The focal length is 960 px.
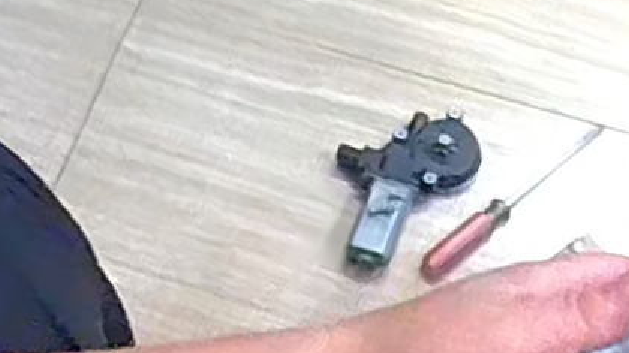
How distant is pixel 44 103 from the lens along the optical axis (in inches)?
35.35

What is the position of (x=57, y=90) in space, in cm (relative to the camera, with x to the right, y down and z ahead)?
(-23.5, -7.8, 92.9)

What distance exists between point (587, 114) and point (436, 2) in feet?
0.573

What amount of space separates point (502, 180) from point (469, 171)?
0.032m

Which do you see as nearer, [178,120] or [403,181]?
[403,181]

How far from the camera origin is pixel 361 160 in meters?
0.826

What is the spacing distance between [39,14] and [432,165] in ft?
1.340

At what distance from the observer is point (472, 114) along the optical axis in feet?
2.830

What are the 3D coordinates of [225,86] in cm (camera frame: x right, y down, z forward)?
(-7.9, -8.1, 89.4)

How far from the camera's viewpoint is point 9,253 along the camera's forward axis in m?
0.417

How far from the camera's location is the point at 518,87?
87.3 centimetres

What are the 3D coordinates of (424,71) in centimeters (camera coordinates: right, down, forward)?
(10.1, -9.6, 88.1)

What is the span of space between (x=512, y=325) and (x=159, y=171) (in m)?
0.596

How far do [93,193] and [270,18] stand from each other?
226 mm

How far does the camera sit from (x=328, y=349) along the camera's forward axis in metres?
0.332

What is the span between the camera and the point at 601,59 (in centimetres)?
86.2

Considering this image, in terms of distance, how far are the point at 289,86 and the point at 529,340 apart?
23.69 inches

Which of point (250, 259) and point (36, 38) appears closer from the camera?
point (250, 259)

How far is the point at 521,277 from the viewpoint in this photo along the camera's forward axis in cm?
34.9

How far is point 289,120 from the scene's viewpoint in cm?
87.7

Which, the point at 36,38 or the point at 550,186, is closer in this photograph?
the point at 550,186
